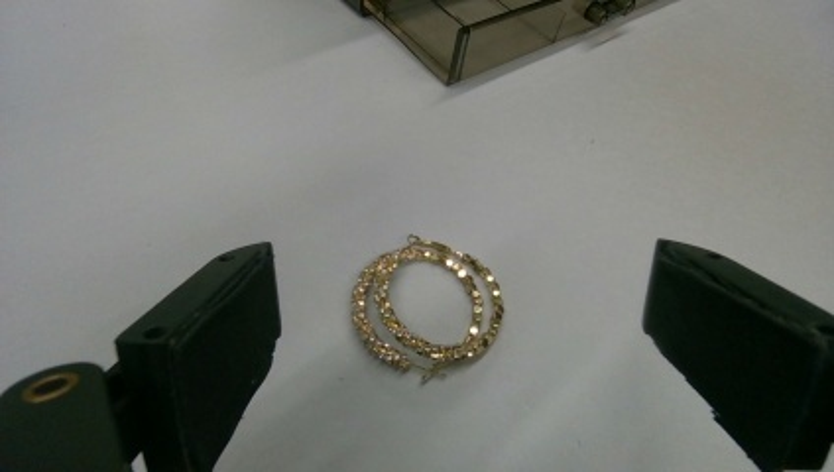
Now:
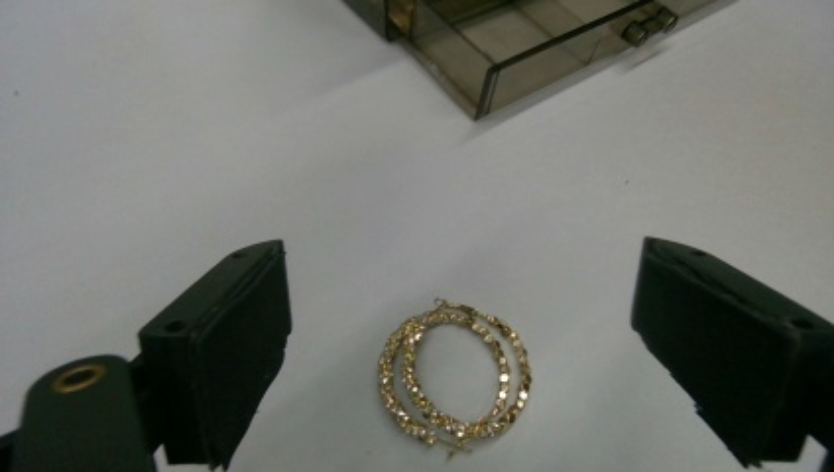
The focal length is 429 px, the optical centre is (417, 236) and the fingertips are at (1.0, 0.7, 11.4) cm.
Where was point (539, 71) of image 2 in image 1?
[508, 45]
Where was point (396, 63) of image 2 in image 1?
[371, 36]
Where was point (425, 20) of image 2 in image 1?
out of view
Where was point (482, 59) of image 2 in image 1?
[453, 22]
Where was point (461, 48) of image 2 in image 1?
[434, 17]
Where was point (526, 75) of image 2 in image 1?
[495, 48]
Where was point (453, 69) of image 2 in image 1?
[426, 40]
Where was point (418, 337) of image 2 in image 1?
[391, 268]
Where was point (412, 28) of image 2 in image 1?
[386, 4]
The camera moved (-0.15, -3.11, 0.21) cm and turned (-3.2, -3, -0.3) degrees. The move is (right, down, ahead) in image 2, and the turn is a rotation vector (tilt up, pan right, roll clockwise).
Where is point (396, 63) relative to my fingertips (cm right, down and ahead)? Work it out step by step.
Match in image 1: (371, 36)
Lens distortion: small
With the camera's turn undone = (371, 36) rotated by (3.2, 3, 0.3) degrees = (394, 7)
Parallax in y = 7 − 63 = -56 px
Pixels from centre = 7 − 236 = -229 px
Depth = (focal length × move down − pixels from centre × move ahead) ÷ parallax = (429 × (-3.11) − (-229) × 0.21) ÷ (-56) = (-1334.19 − (-48.09)) ÷ (-56) = -1286.1 ÷ (-56) = 23.0 cm
Right of the camera = (x − centre x) × depth ÷ focal length = (396 − 417) × 23.0 ÷ 429 = -1.1 cm
Down from the camera = (y − centre y) × depth ÷ focal length = (63 − 236) × 23.0 ÷ 429 = -9.3 cm
Offset = (right, down, depth) − fingertips = (-1.1, -9.3, 23.0) − (1.0, 0.7, 11.4) = (-2.1, -10.0, 11.6) cm
Between the fingers? no
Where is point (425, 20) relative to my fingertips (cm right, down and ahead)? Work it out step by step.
Match in image 1: out of view, so can't triangulate
Depth ≈ 20.8 cm
Right of the camera = (x − centre x) × depth ÷ focal length = (425 − 417) × 20.8 ÷ 429 = 0.4 cm
Down from the camera = (y − centre y) × depth ÷ focal length = (20 − 236) × 20.8 ÷ 429 = -10.5 cm
Offset = (right, down, depth) − fingertips = (0.4, -10.5, 20.8) − (1.0, 0.7, 11.4) = (-0.6, -11.2, 9.4) cm
Between the fingers? no
